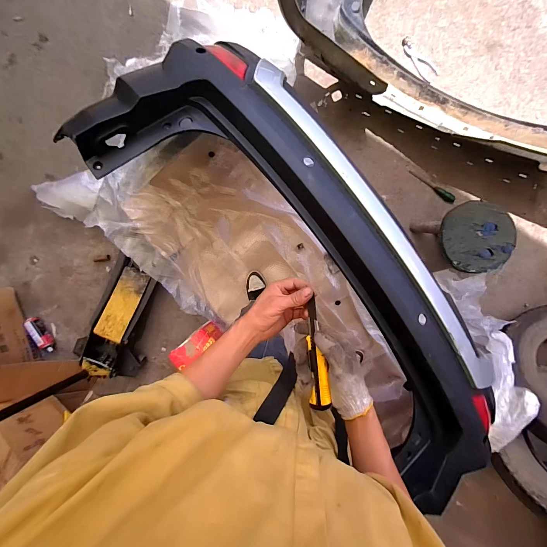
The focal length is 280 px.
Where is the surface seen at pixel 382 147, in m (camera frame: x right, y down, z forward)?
(0.519, -0.604, 1.334)

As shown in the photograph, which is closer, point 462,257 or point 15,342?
point 462,257

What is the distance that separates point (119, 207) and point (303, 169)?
112.9 cm

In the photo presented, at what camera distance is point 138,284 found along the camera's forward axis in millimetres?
1388

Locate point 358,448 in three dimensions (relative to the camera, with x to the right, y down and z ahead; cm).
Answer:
(12.4, 25.7, 40.9)

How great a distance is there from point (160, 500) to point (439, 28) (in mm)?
1879

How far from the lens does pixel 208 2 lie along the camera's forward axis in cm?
126.8

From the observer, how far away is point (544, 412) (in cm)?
107.4

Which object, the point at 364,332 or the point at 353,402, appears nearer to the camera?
the point at 353,402

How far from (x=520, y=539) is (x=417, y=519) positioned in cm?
157.3

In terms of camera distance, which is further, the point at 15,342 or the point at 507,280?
the point at 15,342

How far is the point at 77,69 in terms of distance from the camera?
1383 mm

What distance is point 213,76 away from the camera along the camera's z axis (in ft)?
2.472

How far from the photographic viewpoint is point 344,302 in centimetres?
137.6

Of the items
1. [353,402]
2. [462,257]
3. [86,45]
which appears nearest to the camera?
[353,402]

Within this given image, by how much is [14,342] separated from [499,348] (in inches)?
89.67

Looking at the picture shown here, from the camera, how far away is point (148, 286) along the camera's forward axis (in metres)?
1.387

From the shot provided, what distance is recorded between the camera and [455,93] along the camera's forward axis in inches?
50.97

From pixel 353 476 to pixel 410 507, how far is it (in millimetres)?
68

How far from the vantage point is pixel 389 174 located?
1365 millimetres

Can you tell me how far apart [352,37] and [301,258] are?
97.8cm

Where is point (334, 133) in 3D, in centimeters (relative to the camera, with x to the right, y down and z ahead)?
(29.7, -68.1, 136.1)

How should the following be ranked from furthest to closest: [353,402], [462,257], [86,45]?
[86,45]
[462,257]
[353,402]
